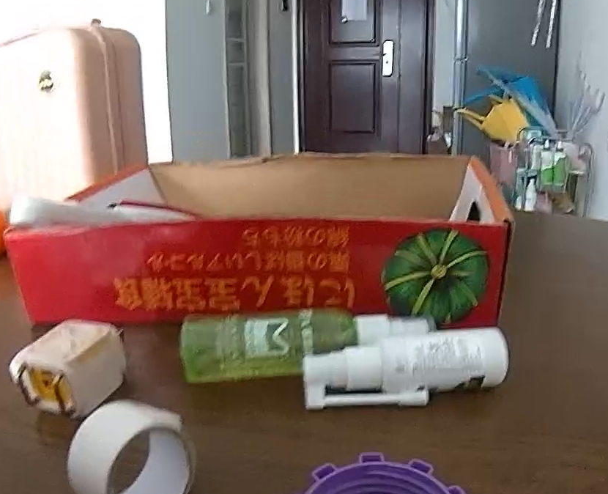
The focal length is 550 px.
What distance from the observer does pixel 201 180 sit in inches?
21.54

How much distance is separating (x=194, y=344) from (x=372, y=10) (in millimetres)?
4694

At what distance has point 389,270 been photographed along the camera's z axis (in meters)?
0.300

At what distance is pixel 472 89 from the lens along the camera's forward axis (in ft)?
9.087

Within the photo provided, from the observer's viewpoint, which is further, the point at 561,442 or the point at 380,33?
the point at 380,33

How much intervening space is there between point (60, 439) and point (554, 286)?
1.131 feet

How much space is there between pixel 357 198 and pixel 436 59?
4317mm

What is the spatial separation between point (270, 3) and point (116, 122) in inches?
152.53

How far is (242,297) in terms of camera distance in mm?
324

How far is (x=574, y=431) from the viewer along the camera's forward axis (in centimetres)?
21.7

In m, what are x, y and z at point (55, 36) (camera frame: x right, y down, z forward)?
(-0.269, -0.241, 0.518)

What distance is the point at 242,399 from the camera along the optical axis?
0.853ft

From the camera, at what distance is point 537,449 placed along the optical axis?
20.8 centimetres

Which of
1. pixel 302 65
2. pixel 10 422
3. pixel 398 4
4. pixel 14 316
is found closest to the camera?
pixel 10 422

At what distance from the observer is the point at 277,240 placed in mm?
306

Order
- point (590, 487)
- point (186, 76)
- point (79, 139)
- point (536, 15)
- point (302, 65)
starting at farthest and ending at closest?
1. point (302, 65)
2. point (186, 76)
3. point (536, 15)
4. point (79, 139)
5. point (590, 487)

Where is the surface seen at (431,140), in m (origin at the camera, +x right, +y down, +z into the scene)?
(1.030, -0.922, 4.450)

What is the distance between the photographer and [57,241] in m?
0.332

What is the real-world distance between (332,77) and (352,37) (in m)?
0.404

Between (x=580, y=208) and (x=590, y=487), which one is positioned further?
(x=580, y=208)

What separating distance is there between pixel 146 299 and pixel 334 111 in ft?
15.181

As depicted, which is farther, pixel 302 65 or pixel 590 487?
pixel 302 65

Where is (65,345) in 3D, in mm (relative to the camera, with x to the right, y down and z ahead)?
(-125, 44, 261)
